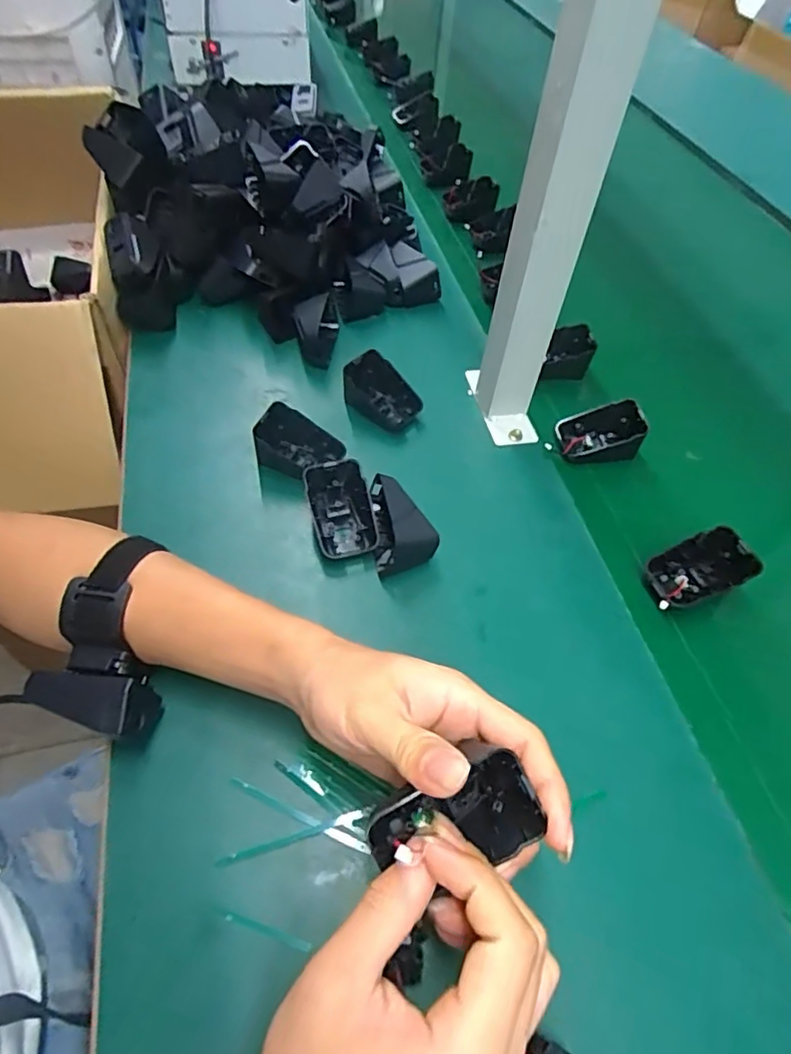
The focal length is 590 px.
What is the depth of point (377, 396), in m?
0.513
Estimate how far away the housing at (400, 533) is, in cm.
44.8
